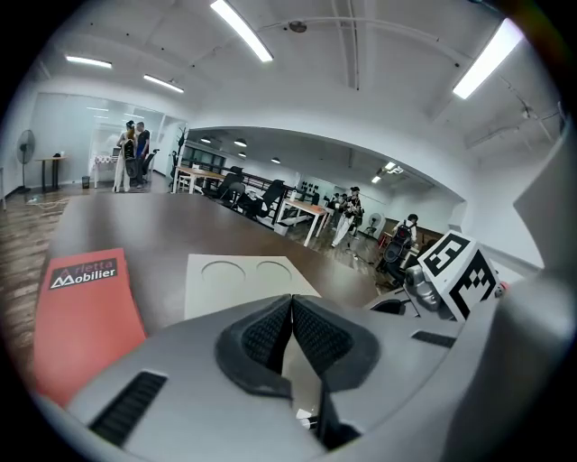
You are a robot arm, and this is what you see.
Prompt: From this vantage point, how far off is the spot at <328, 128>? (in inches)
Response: I'd estimate 80.8 inches.

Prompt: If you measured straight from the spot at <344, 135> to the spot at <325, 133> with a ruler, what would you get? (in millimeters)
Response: Around 353 millimeters, point to point.

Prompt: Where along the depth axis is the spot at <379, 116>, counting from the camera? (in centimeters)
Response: It's roughly 168.9 centimeters from the lens.

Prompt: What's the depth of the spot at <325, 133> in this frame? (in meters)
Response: Its depth is about 2.095 meters.

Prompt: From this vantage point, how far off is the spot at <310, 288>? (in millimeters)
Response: The camera is 274 millimeters from the spot at <310, 288>.

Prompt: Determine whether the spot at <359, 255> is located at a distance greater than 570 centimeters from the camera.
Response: no

